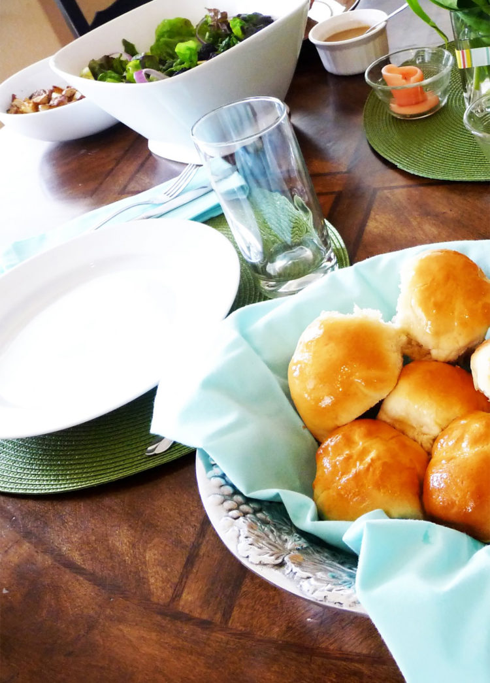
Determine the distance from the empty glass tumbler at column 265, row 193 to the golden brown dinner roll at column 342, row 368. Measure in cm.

Around 17.1 centimeters.

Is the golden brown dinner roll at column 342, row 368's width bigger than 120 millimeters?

No.

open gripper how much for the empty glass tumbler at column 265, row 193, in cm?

Something like 6.7 centimeters.

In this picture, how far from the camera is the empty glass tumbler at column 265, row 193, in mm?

The empty glass tumbler at column 265, row 193 sits about 607 millimeters away.

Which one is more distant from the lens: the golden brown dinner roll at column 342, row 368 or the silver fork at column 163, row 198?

The silver fork is deeper.

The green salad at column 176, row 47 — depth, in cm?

The camera is 79.7 centimeters from the green salad at column 176, row 47.

